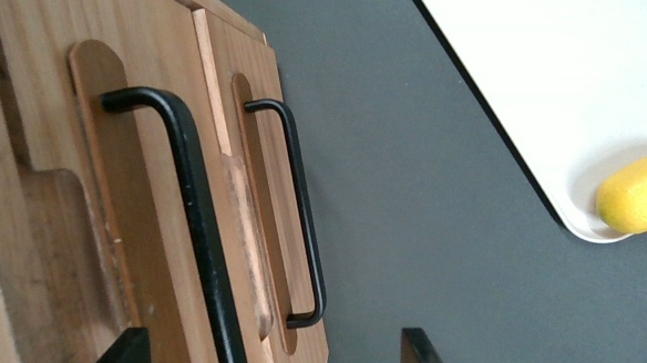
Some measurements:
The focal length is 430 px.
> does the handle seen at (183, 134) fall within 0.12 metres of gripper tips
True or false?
true
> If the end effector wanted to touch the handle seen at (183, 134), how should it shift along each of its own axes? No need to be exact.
3 centimetres to the left, then 7 centimetres up, then 1 centimetre forward
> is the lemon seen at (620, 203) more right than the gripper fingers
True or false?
true
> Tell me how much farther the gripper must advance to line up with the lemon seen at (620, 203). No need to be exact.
approx. 18 centimetres
